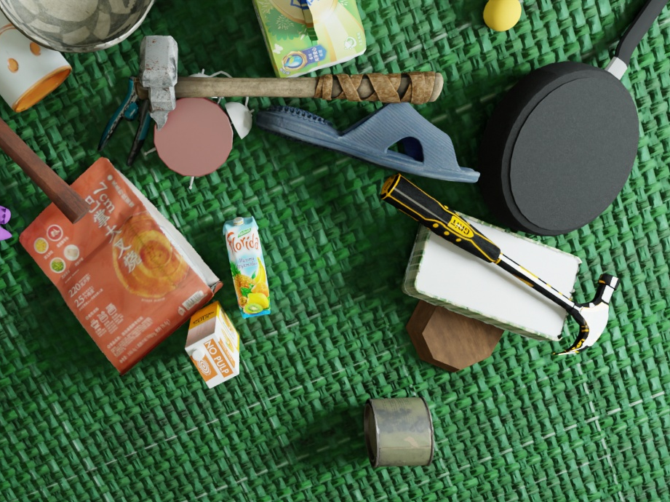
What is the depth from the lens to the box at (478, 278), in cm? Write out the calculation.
Edge pixels: (408, 259), (567, 316)
Actual size parallel to the image plane ≈ 20.9 cm
Size in pixels = √((567 - 408)² + (316 - 259)²) = 169 px
Focal length ≈ 670 px
Distance from the camera = focal length · actual size / size in pixels = 670 · 20.9 / 169 = 82.9 cm
